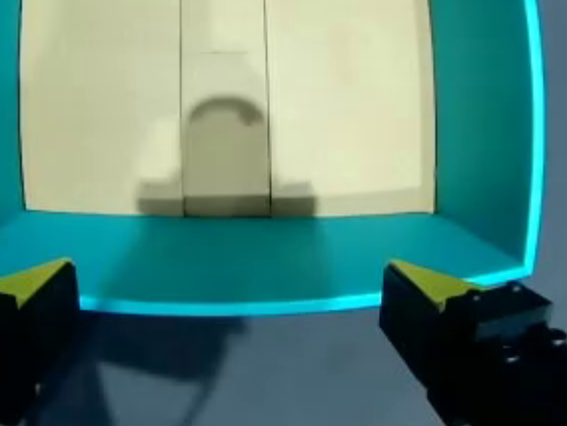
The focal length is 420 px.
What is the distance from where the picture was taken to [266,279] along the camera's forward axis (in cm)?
23.9

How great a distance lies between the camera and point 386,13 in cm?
31.3

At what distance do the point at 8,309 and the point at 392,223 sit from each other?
292 mm

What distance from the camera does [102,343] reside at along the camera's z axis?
362 millimetres

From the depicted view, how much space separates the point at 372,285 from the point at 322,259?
0.04 metres

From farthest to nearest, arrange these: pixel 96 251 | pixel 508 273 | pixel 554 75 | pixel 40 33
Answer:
pixel 554 75, pixel 40 33, pixel 96 251, pixel 508 273

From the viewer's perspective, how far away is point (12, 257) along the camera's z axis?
9.24 inches

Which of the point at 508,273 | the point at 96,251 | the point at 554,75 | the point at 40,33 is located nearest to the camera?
the point at 508,273

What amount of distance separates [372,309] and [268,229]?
0.14m

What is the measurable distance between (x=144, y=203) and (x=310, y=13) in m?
0.20

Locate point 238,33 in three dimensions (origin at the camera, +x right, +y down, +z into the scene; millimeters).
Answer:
(-34, -138, 304)

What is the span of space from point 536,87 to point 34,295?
0.25 meters

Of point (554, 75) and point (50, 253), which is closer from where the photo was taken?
point (50, 253)

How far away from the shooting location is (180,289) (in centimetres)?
22.2

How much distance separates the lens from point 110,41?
294 millimetres

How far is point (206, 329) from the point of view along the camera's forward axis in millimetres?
368

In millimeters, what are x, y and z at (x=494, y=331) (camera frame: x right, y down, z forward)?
(40, 24, 72)

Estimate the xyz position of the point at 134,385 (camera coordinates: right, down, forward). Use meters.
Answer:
(-0.139, 0.176, 0.376)

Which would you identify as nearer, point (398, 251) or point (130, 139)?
point (398, 251)

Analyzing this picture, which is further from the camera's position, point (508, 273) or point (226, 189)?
point (226, 189)

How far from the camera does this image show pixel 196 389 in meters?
0.38

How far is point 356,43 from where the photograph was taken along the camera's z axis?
0.32m

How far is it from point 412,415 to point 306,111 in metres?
0.35
